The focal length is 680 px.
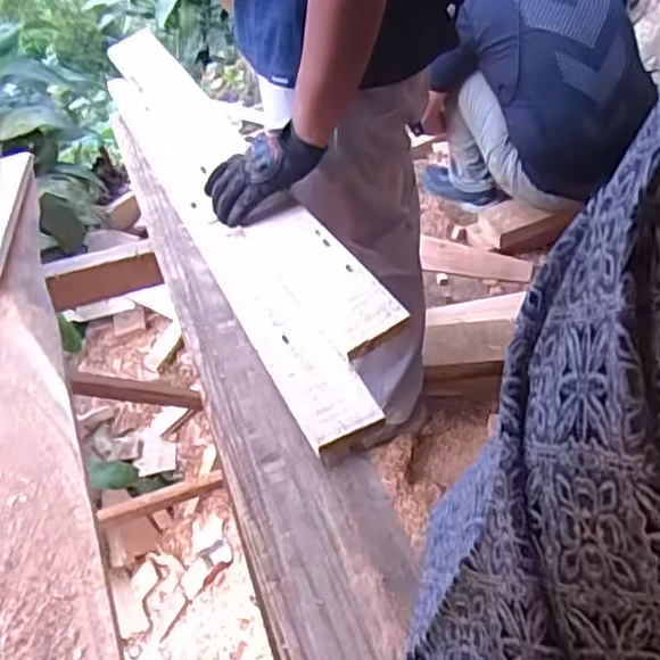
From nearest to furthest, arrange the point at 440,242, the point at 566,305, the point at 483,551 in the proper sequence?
the point at 566,305 < the point at 483,551 < the point at 440,242

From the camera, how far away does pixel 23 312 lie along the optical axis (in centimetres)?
97.3

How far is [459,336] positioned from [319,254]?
74.8cm

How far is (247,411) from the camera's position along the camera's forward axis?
0.809 m

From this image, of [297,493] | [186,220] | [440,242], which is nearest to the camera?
[297,493]

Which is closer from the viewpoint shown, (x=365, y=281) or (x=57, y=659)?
(x=57, y=659)

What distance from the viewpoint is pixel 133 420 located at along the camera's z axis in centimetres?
175.6

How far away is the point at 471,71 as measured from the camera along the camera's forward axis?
1790 millimetres

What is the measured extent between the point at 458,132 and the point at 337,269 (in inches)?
49.46

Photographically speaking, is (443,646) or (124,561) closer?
(443,646)

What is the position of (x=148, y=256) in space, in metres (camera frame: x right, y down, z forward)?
(-0.291, -0.118, 1.098)

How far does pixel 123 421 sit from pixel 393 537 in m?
1.217

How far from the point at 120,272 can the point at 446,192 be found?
4.178 feet

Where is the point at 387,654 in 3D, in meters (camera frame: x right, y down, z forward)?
(0.052, 0.296, 0.624)

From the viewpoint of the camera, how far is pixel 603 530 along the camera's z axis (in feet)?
0.598

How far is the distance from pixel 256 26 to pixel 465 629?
926 millimetres

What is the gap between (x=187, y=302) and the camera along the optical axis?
93.6 cm

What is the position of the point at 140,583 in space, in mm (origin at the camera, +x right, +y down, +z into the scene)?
(-452, 604, 1633)

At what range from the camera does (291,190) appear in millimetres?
972

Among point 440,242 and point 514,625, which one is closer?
point 514,625

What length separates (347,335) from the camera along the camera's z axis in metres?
0.819

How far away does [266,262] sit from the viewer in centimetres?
93.5

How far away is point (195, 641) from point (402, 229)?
3.215 feet
